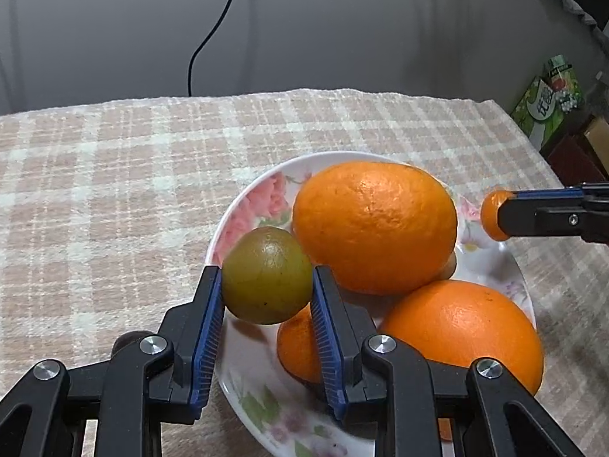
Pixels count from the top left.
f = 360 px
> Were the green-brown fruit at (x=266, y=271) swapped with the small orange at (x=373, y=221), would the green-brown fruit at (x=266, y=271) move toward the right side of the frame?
yes
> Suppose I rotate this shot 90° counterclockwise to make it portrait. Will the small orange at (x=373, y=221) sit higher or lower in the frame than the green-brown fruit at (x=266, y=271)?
higher
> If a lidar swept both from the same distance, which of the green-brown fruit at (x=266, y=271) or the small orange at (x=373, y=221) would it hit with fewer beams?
the green-brown fruit
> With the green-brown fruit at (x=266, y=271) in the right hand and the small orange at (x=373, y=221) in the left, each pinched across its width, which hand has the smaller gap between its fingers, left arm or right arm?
right arm
